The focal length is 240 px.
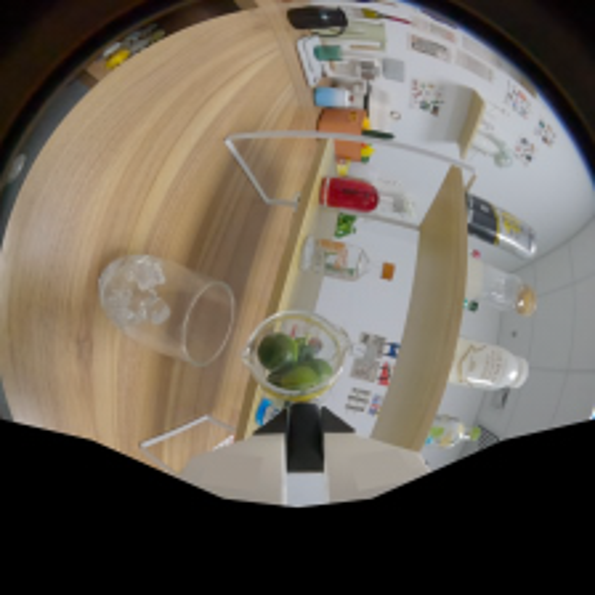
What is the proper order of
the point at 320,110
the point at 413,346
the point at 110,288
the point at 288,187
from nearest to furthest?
the point at 110,288 < the point at 413,346 < the point at 288,187 < the point at 320,110

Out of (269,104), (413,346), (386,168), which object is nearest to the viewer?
(413,346)

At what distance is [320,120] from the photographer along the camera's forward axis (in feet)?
1.973

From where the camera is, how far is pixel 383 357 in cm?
187.2

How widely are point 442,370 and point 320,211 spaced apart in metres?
0.223

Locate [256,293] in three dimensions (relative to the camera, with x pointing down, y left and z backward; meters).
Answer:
(-0.013, 0.096, -0.536)

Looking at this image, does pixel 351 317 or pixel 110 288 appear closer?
pixel 110 288

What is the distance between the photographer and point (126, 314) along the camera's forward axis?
0.135 meters

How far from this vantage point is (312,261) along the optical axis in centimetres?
23.2

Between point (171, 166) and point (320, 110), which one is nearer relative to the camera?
point (171, 166)

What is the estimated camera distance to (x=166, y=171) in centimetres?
20.2

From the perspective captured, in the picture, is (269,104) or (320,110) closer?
(269,104)

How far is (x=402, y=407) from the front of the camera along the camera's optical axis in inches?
9.60

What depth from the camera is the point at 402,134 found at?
83.3 centimetres

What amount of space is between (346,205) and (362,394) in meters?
1.932

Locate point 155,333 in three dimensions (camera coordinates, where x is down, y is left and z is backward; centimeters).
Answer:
(2.2, 9.3, -13.0)

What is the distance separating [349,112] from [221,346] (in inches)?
31.79

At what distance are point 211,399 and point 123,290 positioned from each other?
36.8cm

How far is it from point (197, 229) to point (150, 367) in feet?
0.657

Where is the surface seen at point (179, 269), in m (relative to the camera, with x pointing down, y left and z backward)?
(-0.021, 0.085, -0.151)

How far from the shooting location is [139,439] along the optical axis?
227mm

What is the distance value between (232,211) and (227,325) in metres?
0.253

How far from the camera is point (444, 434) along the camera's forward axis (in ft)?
0.573
